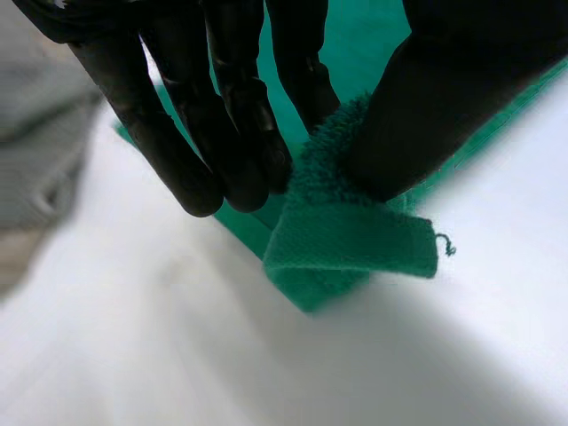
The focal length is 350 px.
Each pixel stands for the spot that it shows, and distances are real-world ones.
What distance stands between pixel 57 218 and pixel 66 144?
81mm

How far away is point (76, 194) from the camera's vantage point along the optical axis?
291mm

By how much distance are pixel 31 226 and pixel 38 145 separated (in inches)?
3.30

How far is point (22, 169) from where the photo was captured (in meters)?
0.302

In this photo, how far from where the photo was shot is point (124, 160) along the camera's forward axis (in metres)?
0.297

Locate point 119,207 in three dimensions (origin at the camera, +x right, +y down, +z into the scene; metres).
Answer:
(-0.131, -0.007, 0.276)

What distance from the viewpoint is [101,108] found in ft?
1.105

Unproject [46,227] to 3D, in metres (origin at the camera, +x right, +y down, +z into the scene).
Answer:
(-0.192, 0.009, 0.279)

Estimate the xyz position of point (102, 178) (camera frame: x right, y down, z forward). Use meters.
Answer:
(-0.155, -0.032, 0.295)

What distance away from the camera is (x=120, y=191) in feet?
0.929

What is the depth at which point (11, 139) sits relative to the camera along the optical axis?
311 millimetres

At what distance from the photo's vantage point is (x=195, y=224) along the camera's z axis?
9.46 inches

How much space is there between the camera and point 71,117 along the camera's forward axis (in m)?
0.336

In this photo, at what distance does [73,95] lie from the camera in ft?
1.127

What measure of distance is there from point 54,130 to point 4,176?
0.199 feet
